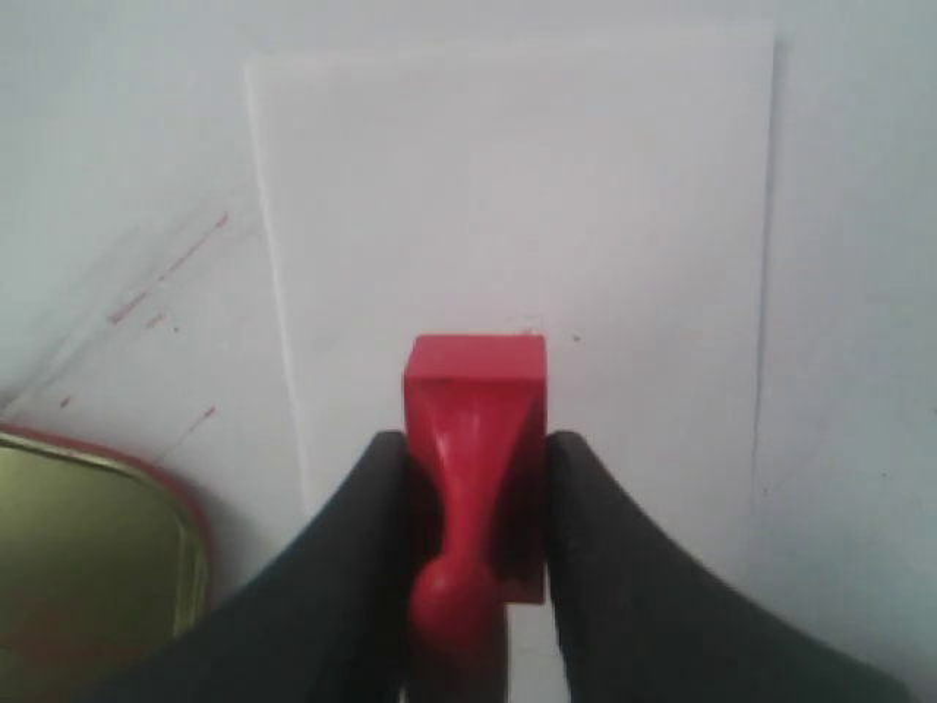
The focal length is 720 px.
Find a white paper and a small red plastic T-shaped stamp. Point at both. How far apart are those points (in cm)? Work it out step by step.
White paper: at (558, 189), depth ≈ 15.3 cm
Small red plastic T-shaped stamp: at (473, 387), depth ≈ 10.0 cm
Offset across the image ≈ 4.1 cm
Depth offset = 15.3 − 10.0 = 5.3 cm
Total distance = √(offset across the image² + depth offset²) = √(4.1² + 5.3²) = 6.7 cm
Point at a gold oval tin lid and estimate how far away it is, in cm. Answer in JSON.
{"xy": [103, 541], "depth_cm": 18.4}
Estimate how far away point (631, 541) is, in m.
0.083
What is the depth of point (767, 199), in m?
0.149
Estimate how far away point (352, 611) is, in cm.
8.7
